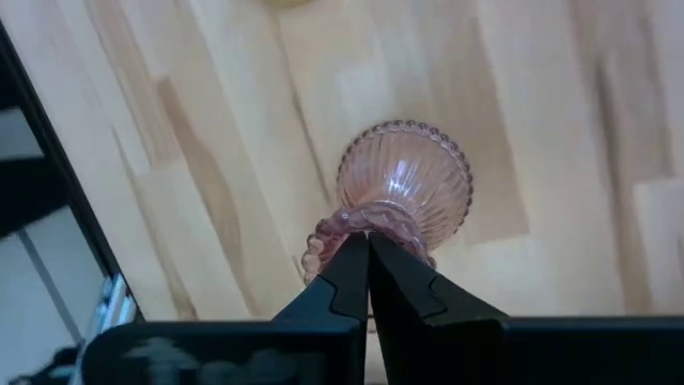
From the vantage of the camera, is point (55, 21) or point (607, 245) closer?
point (607, 245)

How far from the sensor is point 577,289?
0.544ft

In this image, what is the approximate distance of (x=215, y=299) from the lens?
0.237 metres

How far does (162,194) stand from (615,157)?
9.72 inches

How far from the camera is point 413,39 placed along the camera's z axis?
158 mm

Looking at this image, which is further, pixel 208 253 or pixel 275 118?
pixel 208 253

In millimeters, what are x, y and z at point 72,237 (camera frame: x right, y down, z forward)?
(-206, 36, 263)

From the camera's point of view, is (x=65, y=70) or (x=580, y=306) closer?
(x=580, y=306)

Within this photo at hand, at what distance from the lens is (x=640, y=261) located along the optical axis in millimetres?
155

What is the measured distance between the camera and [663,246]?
0.151 metres

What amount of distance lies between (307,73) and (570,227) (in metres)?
0.147

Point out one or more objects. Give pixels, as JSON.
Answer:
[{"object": "pink bell-shaped glass holder", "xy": [406, 175]}]

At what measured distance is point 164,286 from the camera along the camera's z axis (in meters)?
0.248

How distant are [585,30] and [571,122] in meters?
0.037

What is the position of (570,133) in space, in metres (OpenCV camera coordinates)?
(0.100, -0.025, 0.150)

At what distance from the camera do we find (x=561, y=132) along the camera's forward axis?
15.1 centimetres

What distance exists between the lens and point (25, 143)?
9.83 inches

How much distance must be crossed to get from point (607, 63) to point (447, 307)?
13.9cm
